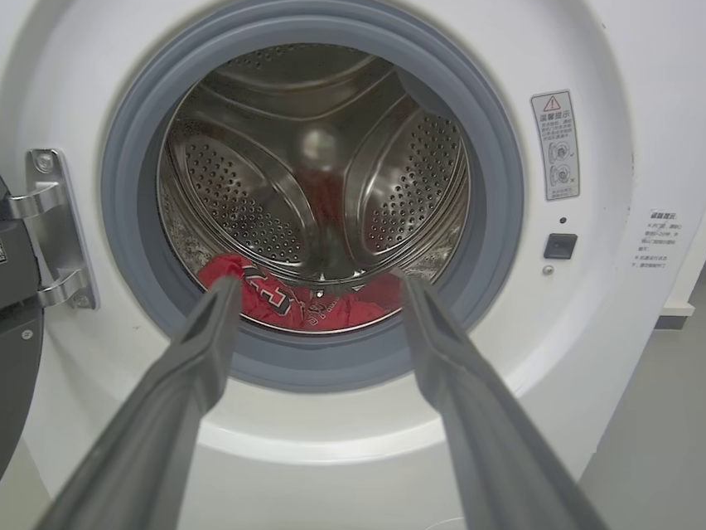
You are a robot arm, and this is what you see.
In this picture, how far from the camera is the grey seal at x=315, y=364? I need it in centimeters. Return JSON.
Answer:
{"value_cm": 42.0}
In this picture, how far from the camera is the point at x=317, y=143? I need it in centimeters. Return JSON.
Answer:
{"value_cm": 68.0}
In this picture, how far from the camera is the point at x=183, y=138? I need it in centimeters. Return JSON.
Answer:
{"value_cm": 67.1}
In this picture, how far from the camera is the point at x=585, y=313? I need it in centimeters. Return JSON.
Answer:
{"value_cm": 36.4}
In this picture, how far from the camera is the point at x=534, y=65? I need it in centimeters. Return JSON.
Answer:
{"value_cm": 28.6}
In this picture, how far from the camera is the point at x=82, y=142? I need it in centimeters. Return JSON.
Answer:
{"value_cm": 29.9}
